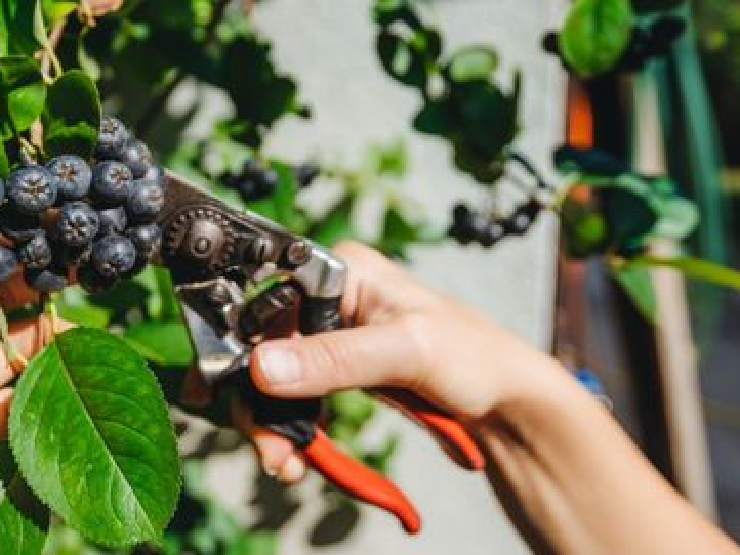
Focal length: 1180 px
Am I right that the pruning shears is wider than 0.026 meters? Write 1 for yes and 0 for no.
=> 1
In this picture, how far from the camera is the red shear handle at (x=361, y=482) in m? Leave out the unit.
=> 0.465
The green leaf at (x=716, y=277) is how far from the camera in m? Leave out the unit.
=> 0.447
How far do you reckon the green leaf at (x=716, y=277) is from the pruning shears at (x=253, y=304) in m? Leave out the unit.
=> 0.176
